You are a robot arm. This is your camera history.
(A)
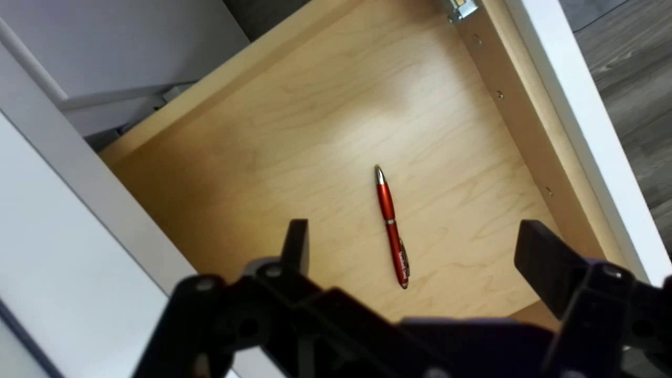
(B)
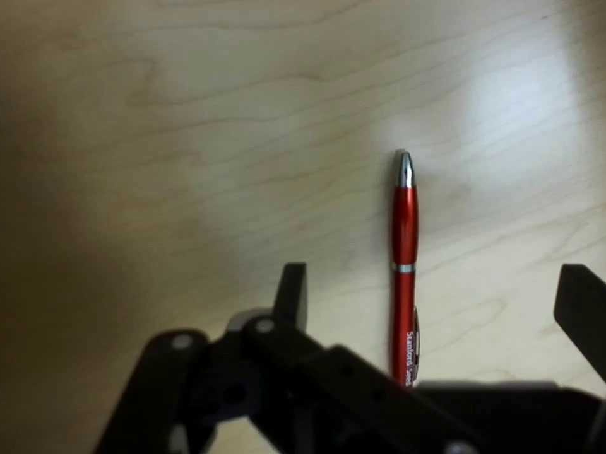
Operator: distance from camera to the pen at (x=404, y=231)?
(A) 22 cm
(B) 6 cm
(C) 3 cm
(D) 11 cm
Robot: (A)
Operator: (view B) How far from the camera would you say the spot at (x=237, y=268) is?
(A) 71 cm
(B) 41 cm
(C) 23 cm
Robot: (C)
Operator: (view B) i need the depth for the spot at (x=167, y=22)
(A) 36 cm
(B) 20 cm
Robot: (B)
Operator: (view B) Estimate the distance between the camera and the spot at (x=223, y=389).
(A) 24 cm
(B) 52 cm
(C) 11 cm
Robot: (C)
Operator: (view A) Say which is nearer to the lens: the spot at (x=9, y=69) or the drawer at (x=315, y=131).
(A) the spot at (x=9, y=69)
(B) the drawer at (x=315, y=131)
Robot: (A)
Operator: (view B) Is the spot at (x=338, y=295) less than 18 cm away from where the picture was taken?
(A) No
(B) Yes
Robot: (A)
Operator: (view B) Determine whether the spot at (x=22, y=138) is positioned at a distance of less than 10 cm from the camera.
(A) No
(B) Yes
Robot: (A)
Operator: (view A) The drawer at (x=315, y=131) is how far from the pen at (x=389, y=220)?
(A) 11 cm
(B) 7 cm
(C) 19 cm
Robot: (A)
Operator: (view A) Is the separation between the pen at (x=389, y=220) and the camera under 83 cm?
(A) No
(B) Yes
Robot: (B)
